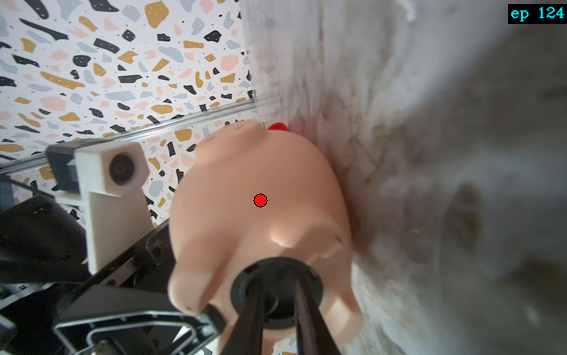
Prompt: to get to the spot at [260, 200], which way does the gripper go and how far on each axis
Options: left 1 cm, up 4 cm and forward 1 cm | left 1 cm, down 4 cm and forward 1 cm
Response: left 1 cm, up 4 cm and forward 1 cm

